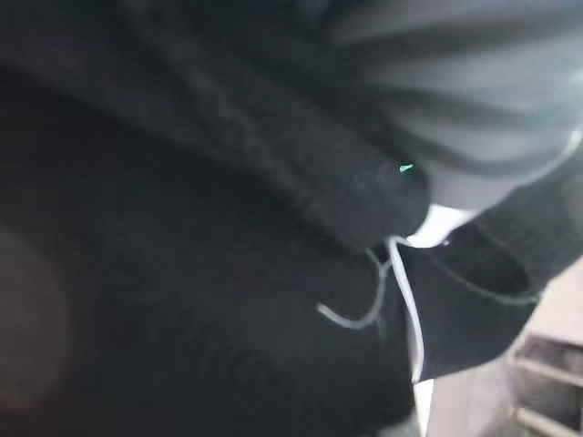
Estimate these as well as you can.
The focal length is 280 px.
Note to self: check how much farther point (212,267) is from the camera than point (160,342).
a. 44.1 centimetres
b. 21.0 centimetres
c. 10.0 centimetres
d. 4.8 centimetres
d. 4.8 centimetres
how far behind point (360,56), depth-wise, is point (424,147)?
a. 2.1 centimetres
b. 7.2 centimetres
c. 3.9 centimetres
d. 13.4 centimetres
a. 2.1 centimetres
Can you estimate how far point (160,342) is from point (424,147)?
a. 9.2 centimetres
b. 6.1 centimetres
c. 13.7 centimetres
a. 9.2 centimetres
